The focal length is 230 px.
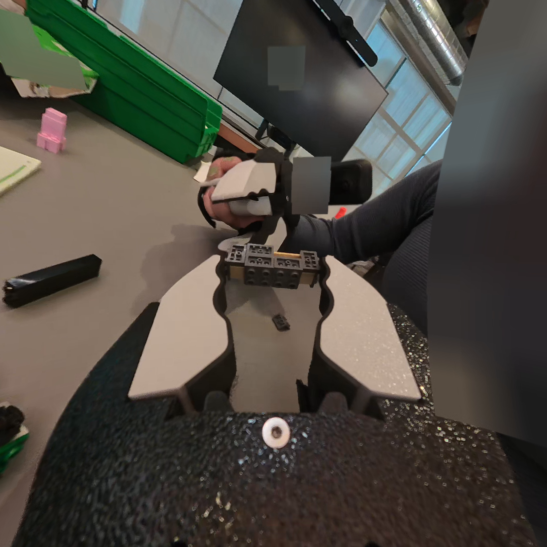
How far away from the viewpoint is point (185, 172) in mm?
455

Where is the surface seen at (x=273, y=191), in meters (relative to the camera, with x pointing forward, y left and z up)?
(0.219, 0.000, 0.078)

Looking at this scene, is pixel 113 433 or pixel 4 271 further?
pixel 4 271

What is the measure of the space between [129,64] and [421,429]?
0.57m

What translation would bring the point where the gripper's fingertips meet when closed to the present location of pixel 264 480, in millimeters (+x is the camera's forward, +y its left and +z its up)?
(-101, 2, -48)

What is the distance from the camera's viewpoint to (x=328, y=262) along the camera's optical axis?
0.12 meters

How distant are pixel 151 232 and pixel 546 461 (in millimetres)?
409

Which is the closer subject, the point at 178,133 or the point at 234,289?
the point at 234,289

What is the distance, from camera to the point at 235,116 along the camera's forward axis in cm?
343.5

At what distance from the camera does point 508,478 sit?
1.84 inches

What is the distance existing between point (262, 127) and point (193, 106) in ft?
8.29

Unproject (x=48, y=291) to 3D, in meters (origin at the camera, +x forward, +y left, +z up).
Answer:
(0.138, 0.135, -0.011)

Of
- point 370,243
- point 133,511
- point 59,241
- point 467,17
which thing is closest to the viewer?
point 133,511

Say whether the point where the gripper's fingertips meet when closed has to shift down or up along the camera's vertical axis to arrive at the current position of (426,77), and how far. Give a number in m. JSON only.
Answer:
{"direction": "up", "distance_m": 3.039}

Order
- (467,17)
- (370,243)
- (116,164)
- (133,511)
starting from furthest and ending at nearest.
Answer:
(467,17) → (370,243) → (116,164) → (133,511)

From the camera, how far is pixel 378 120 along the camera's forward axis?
3.92 metres

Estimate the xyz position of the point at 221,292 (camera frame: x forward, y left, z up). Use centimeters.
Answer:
(10.3, 2.3, -0.8)

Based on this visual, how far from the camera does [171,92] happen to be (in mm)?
404

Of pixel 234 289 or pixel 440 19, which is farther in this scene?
pixel 440 19

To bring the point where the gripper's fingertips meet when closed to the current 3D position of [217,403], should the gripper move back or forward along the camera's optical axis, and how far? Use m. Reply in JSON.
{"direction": "back", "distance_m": 0.086}

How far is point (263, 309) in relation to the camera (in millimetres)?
253

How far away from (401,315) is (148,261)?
0.21 metres

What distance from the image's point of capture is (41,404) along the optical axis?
10.4 cm

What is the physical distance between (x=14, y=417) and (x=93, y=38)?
0.54 meters

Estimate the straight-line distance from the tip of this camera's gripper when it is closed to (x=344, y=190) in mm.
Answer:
147

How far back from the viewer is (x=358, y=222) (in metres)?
0.40

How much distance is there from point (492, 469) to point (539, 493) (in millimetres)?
275
